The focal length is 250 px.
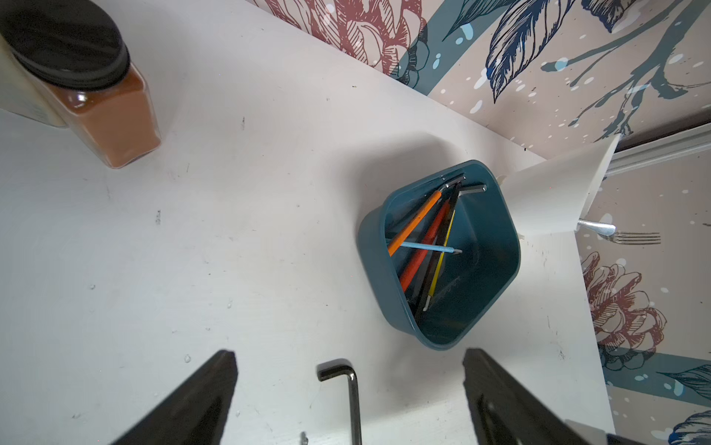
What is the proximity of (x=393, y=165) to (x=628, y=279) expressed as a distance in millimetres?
703

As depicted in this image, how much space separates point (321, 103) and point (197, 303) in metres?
0.249

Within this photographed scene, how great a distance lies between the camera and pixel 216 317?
21.5 cm

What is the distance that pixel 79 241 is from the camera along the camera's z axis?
0.181 metres

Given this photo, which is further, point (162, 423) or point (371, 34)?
point (371, 34)

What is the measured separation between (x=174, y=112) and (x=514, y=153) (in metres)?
0.645

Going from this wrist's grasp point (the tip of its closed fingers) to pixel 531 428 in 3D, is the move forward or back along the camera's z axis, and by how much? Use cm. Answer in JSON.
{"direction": "back", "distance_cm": 3.3}

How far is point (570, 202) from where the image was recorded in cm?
35.4

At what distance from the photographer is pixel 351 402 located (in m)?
0.258

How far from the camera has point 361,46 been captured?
35.8 centimetres

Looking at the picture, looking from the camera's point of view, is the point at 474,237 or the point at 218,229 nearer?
the point at 218,229

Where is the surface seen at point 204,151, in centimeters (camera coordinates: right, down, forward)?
(-13.9, -5.9, 23.7)

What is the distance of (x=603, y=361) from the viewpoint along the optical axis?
63.3 centimetres

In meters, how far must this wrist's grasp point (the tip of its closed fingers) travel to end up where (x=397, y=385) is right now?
0.244

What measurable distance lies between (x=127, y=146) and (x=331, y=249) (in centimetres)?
19.3

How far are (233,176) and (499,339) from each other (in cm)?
45.3

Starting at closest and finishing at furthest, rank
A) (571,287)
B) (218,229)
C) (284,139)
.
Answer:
(218,229) → (284,139) → (571,287)

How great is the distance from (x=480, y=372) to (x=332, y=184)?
245 millimetres

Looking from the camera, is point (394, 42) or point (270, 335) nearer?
point (270, 335)

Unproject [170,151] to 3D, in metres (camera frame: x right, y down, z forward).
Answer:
(-0.162, -0.055, 0.223)

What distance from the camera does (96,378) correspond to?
0.564 ft

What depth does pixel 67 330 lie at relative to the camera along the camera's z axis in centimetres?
17.0

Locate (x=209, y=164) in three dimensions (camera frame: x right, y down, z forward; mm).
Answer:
(-134, -47, 237)

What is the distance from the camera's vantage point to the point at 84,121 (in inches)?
5.54

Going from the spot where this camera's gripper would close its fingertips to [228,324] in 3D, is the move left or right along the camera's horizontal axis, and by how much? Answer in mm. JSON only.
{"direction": "left", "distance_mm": 108}

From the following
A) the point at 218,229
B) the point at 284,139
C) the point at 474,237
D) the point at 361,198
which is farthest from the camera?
the point at 474,237

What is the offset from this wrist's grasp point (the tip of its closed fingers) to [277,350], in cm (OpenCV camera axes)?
(-6.9, 6.6, 13.9)
